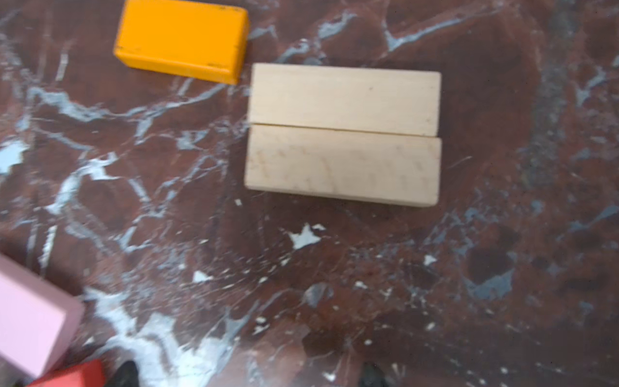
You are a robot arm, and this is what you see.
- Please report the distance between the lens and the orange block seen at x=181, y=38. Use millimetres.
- 139 millimetres
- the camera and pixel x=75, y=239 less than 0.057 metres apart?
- no
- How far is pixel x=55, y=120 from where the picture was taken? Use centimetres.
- 14.7 centimetres
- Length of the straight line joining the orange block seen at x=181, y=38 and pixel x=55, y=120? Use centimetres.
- 7.9 centimetres
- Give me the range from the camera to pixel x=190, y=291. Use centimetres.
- 14.4 centimetres
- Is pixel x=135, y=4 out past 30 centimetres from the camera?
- no
